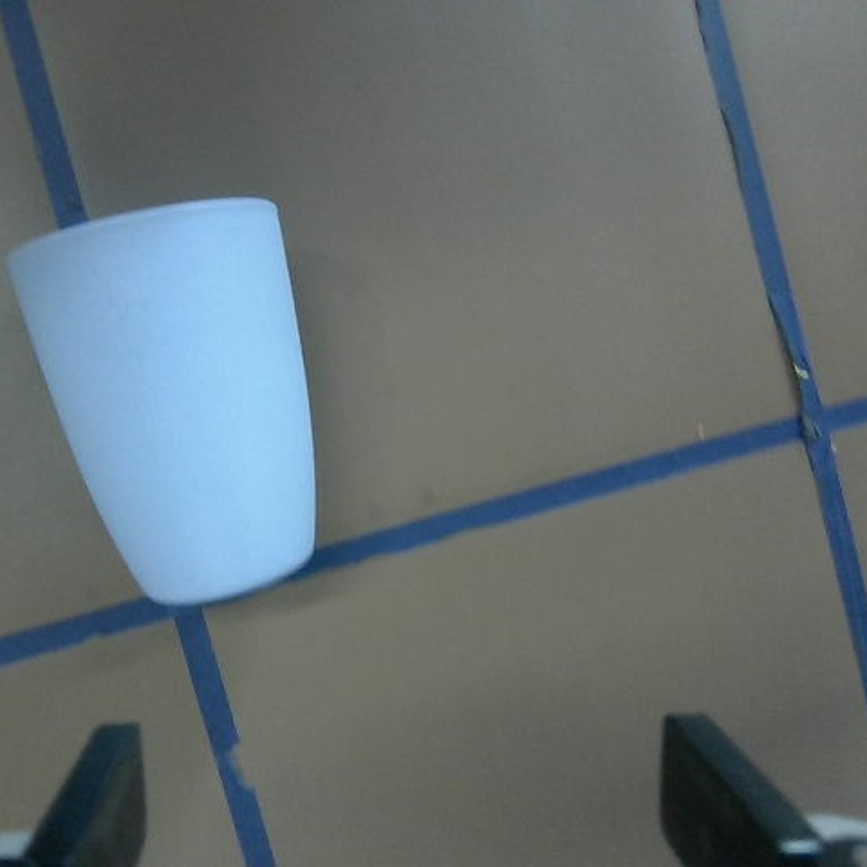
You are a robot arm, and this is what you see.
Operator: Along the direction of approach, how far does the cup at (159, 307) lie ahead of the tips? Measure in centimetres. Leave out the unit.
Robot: 8.6
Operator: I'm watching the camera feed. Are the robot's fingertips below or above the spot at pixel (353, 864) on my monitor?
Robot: above
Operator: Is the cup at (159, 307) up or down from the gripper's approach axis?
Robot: up
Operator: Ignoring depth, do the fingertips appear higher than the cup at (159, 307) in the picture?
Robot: no
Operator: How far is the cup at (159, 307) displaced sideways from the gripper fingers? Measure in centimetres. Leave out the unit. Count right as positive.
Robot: -6.2
